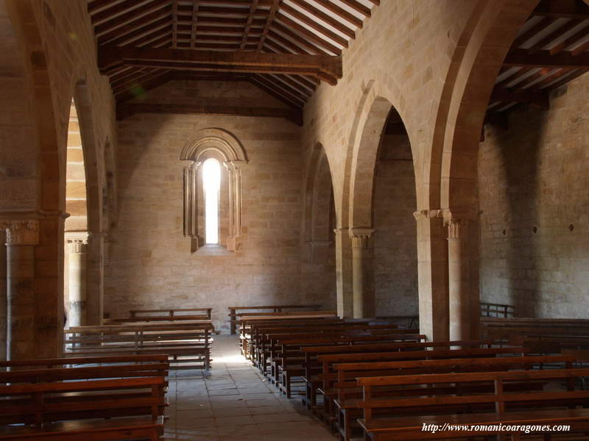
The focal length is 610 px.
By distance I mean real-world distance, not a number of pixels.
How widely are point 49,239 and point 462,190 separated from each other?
488 cm

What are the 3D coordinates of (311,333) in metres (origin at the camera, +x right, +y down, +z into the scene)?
(0.23, 1.49, 8.07)

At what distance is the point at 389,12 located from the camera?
905 centimetres

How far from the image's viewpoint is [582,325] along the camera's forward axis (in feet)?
29.9

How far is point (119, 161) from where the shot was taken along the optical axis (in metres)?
14.9

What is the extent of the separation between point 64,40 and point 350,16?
4808 mm

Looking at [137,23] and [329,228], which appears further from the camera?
[329,228]

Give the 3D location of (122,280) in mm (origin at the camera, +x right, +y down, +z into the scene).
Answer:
(-4168, 1455, 14867)

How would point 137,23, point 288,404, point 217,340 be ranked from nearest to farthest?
point 288,404
point 137,23
point 217,340

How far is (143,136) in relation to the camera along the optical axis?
49.6 feet

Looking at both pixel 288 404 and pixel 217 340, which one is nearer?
pixel 288 404

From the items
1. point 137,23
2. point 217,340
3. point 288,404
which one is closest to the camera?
point 288,404

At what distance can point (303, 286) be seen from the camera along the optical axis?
15.7 meters

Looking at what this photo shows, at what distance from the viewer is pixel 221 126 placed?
15.5 m

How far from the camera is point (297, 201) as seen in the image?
1581 cm

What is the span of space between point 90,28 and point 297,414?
7.19m

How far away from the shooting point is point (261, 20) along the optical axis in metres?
11.9

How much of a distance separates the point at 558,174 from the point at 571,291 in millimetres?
2211

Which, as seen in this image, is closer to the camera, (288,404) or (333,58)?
(288,404)

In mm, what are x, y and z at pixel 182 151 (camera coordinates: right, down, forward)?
(-2781, -1716, 15289)

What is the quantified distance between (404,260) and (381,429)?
12.3 meters

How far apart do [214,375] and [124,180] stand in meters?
7.32

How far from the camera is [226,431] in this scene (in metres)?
5.82
